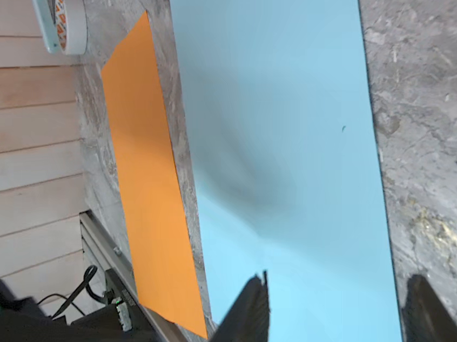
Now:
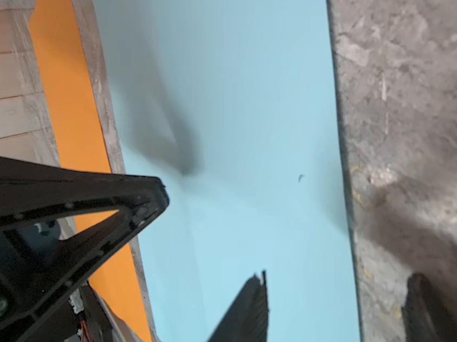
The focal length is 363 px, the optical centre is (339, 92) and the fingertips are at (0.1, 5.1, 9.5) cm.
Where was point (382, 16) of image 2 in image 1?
[392, 13]
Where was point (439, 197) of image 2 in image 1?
[431, 112]
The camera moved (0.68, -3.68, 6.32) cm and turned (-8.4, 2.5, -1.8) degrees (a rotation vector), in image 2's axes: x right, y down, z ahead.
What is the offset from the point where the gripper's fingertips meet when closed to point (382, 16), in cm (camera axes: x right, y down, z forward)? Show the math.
In image 1: (392, 13)
Lens distortion: small
Without the rotation = (392, 13) rotated by (8.4, -2.5, 1.8) degrees = (381, -43)
Disparity in y = -43 - 16 = -59 px
Pixels from centre = -43 - 92 = -135 px
Depth = (focal length * move down - pixels from centre * move ahead) / disparity = (363 * (-3.68) - (-135) * 6.32) / (-59) = (-1335.84 - (-853.2)) / (-59) = -482.64 / (-59) = 8.2 cm
Right of the camera = (x - centre x) * depth / focal length = (382 - 339) * 8.2 / 363 = 1.0 cm
Down from the camera = (y - centre y) * depth / focal length = (16 - 92) * 8.2 / 363 = -1.7 cm
Offset = (right, down, depth) - fingertips = (1.0, -1.7, 8.2) - (0.1, 5.1, 9.5) = (0.9, -6.8, -1.3) cm
Would the fingertips close on that exact spot? no
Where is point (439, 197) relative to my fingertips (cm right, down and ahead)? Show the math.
In image 1: (431, 112)
Lens distortion: small
Without the rotation = (431, 112) rotated by (8.4, -2.5, 1.8) degrees = (415, 61)
Disparity in y = 61 - 197 = -136 px
Pixels from centre = 61 - 92 = -31 px
Depth = (focal length * move down - pixels from centre * move ahead) / disparity = (363 * (-3.68) - (-31) * 6.32) / (-136) = (-1335.84 - (-195.92)) / (-136) = -1139.92 / (-136) = 8.4 cm
Right of the camera = (x - centre x) * depth / focal length = (439 - 339) * 8.4 / 363 = 2.3 cm
Down from the camera = (y - centre y) * depth / focal length = (197 - 92) * 8.4 / 363 = 2.4 cm
Offset = (right, down, depth) - fingertips = (2.3, 2.4, 8.4) - (0.1, 5.1, 9.5) = (2.2, -2.7, -1.1) cm
Would the fingertips close on that exact spot? no
